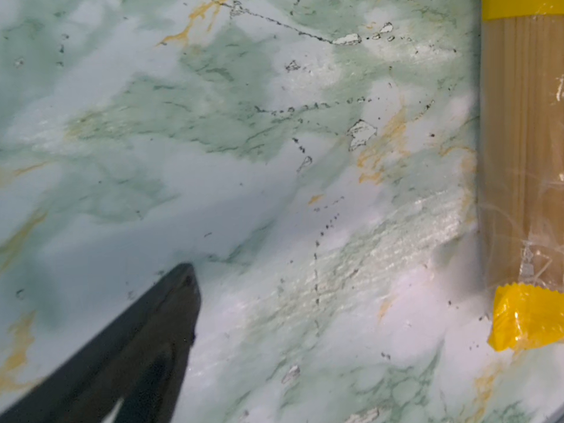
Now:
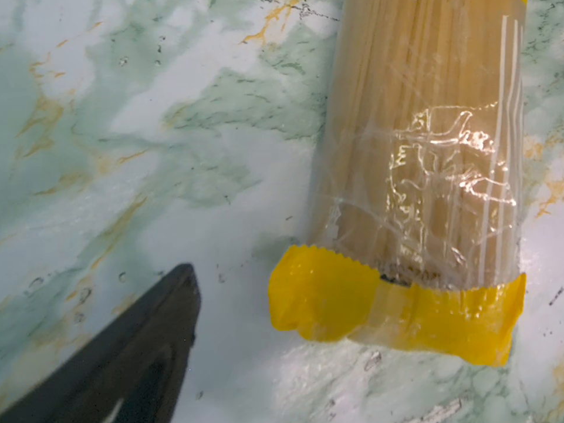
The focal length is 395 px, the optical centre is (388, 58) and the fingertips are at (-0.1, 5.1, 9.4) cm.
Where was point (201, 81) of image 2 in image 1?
[111, 86]
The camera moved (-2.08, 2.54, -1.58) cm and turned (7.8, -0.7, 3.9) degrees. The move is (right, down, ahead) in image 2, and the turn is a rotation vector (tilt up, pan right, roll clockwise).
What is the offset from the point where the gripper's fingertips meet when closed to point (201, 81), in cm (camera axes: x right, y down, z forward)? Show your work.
Match in image 1: (111, 86)
Lens distortion: small
With the camera's turn undone = (111, 86) rotated by (-7.8, 0.7, -3.9) degrees = (116, 159)
Disparity in x = 116 − 201 = -85 px
Pixels from centre = 116 − 388 = -272 px
Depth = (focal length × move right − pixels from centre × move ahead) / disparity = (395 × (-2.08) − (-272) × (-1.58)) / (-85) = (-821.6 − 429.76) / (-85) = -1251.36 / (-85) = 14.7 cm
Right of the camera = (x − centre x) × depth / focal length = (201 − 388) × 14.7 / 395 = -7.0 cm
Down from the camera = (y − centre y) × depth / focal length = (81 − 58) × 14.7 / 395 = 0.9 cm
From the fingertips = (right, down, depth) − fingertips = (-7.0, 0.9, 14.7) − (-0.1, 5.1, 9.4) = (-6.9, -4.2, 5.3) cm
Between the fingers? no
